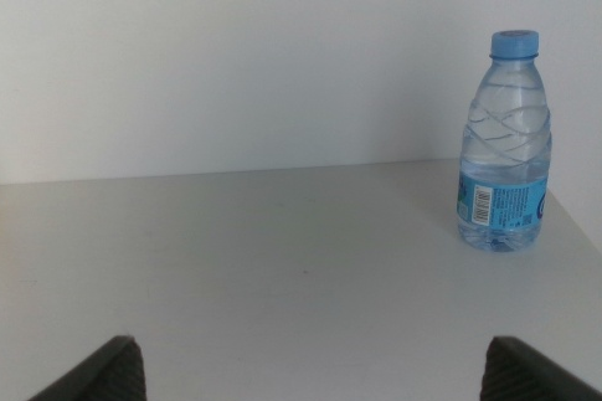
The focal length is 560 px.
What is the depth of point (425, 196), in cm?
55.8
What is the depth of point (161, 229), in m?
0.54
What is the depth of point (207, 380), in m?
0.35
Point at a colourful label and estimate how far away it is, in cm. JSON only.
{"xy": [502, 206], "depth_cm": 41.7}
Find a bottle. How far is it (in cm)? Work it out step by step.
Position in the image: (504, 160)
Opposite edges: (493, 250), (521, 30)
Size in the image = √((521 − 493)² + (250 − 30)²) = 222 px
True size ≈ 16.4 cm
Depth = focal length × true size ÷ size in the image = 560 × 16.4 ÷ 222 = 41.4 cm
